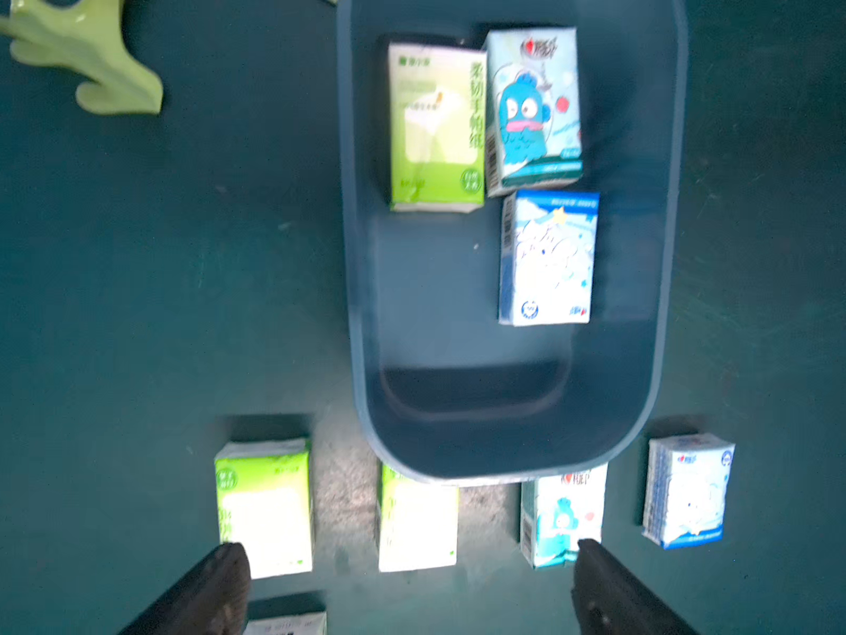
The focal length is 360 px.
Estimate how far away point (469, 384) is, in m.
0.239
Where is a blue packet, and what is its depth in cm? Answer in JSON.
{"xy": [533, 105], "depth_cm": 19.1}
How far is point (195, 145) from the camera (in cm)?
19.6
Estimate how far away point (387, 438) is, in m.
0.184
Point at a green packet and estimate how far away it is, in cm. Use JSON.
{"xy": [435, 126], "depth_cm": 18.4}
